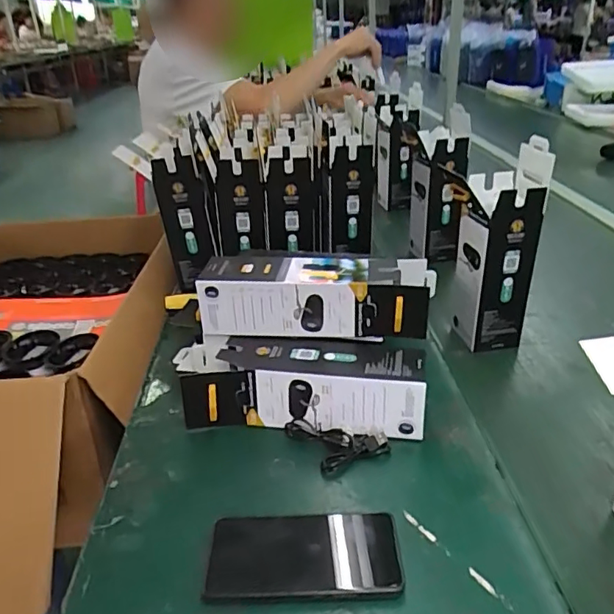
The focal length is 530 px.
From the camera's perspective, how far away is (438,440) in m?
0.579

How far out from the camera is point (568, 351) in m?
0.769

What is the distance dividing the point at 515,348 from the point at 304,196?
38.5 cm

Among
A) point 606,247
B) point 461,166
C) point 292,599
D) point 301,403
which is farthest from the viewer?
point 606,247

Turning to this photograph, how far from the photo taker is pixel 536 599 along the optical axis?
421 millimetres

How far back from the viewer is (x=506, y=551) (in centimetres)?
45.8

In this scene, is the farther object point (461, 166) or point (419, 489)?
point (461, 166)

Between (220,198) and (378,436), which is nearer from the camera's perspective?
(378,436)

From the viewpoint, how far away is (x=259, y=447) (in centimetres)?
57.7

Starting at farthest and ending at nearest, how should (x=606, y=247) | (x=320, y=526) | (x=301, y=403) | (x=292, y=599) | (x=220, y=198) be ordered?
(x=606, y=247) → (x=220, y=198) → (x=301, y=403) → (x=320, y=526) → (x=292, y=599)

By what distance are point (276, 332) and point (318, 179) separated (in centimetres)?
29.9

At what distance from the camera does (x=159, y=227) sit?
4.066 ft

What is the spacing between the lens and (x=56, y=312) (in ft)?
3.269

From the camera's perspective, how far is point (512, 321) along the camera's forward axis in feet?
2.420

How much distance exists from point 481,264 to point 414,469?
29.9 centimetres

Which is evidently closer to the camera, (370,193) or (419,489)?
(419,489)

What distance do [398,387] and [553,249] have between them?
911 mm

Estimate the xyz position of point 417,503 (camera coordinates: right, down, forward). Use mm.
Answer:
(107, 190, 511)

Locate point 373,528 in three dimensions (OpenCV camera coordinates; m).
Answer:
(0.060, 0.199, 0.477)

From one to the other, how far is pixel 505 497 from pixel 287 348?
27.9 centimetres

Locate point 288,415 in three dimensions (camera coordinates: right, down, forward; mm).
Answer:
(-21, 123, 599)

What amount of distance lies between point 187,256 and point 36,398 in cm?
31.3

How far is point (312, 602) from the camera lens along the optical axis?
422 millimetres
